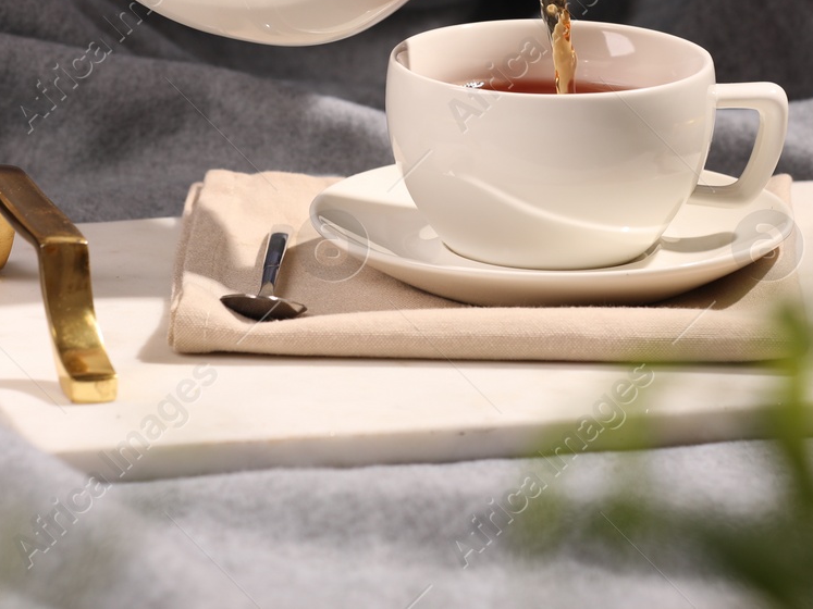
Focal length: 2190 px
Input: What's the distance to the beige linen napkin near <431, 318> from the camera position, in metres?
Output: 0.691 m
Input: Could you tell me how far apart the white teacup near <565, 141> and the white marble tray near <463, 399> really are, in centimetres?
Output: 8.7 cm
